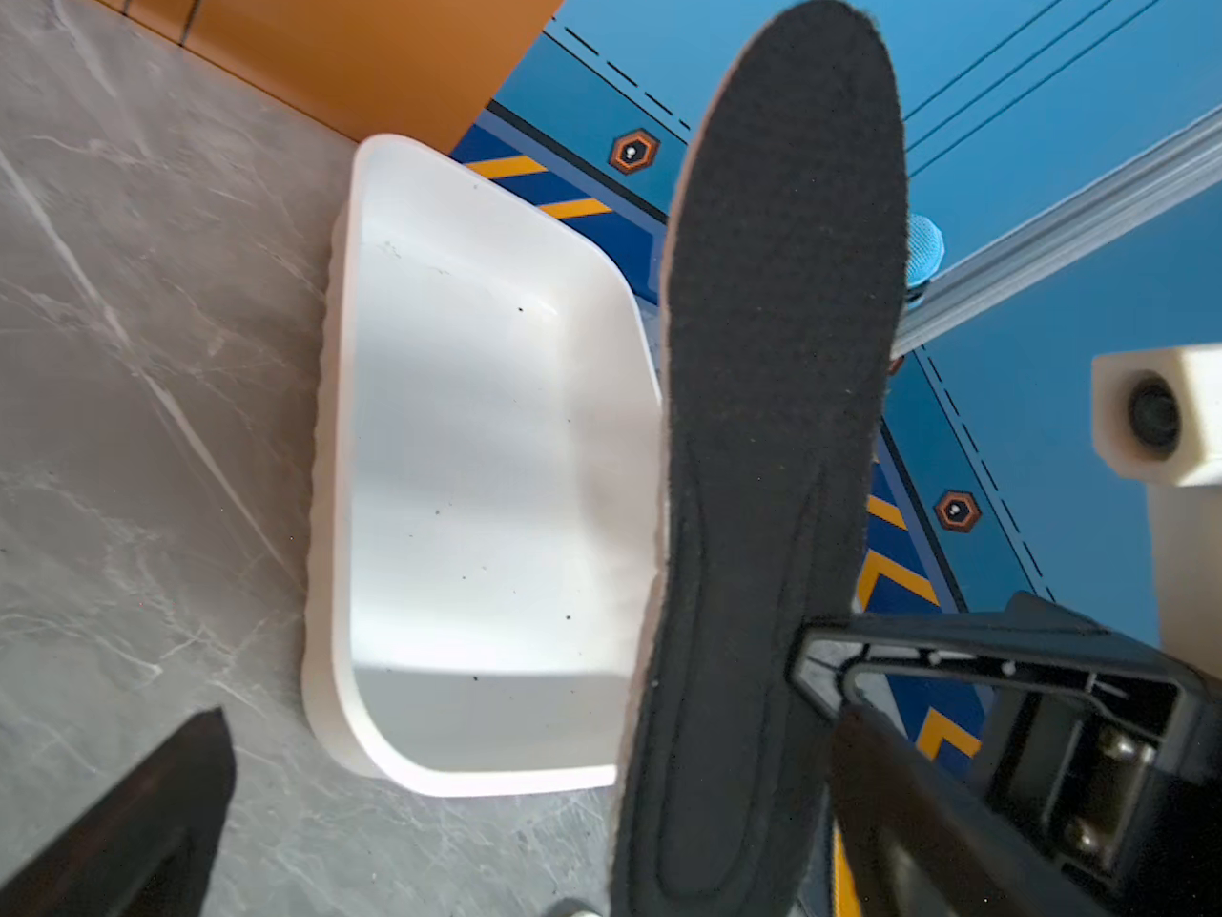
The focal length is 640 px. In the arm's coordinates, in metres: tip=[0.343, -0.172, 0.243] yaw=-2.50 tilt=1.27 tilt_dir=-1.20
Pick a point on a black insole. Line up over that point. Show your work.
Black insole: at (789, 214)
Going straight down, the gripper lands at: (123, 869)
Offset right in the image ≈ 0.037 m
Offset up in the image ≈ 0.102 m
Image right, in the arm's axes = (cos(yaw), sin(yaw)) = (cos(-2.50), sin(-2.50)) = (-0.801, -0.598)
Image up, in the arm's axes = (-sin(yaw), cos(yaw)) = (0.598, -0.801)
Move = offset right * image right + offset up * image up = 0.037 * (-0.801, -0.598) + 0.102 * (0.598, -0.801) = (0.031, -0.104) m
Target = tip + move = (0.343, -0.172) + (0.031, -0.104) = (0.374, -0.276) m
Distance to move = sqrt(0.031^2 + (-0.104)^2) = 0.109 m
Already lined up (within 0.02 m)? 0.109 >= 0.02, so no
